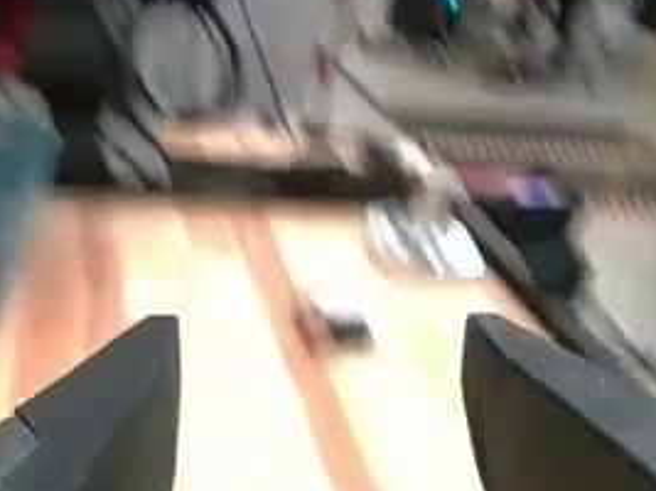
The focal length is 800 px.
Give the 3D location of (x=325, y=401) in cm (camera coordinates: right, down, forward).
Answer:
(-0.3, 9.9, 51.6)

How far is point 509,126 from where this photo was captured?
13.124 ft

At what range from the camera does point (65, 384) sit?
81 millimetres

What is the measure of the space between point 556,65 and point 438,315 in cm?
476.7

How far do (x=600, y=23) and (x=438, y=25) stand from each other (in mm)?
991

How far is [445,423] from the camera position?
0.525 m

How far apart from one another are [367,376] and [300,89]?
2.105 m

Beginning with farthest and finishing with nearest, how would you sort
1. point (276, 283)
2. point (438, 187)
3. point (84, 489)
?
1. point (438, 187)
2. point (276, 283)
3. point (84, 489)

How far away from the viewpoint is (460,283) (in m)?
0.700

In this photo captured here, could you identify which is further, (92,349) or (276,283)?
(276,283)

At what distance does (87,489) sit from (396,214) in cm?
68.0

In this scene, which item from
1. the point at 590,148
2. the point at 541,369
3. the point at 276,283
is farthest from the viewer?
the point at 590,148

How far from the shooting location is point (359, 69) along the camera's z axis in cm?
439.4

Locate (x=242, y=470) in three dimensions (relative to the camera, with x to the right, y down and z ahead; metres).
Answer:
(-0.049, 0.125, 0.446)

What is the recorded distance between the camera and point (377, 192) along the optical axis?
2.592ft

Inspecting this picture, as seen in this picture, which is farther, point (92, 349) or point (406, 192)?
point (406, 192)

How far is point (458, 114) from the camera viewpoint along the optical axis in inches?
157.22

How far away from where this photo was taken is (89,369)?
0.085 m

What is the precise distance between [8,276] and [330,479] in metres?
0.271

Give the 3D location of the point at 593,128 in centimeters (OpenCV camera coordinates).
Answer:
(136.7, -61.3, 427.8)

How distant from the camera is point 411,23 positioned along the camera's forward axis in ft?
16.576

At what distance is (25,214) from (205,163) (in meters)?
0.238

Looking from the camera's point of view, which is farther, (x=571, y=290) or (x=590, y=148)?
(x=590, y=148)
